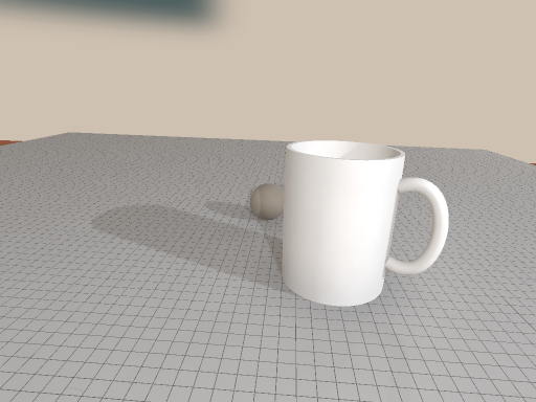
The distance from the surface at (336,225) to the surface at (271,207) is 16 cm.
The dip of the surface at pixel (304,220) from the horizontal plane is 89 degrees.
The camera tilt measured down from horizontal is 18 degrees.
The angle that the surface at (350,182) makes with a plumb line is 0 degrees.
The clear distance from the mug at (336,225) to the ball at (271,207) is 8 cm.
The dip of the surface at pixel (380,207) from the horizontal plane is 90 degrees.
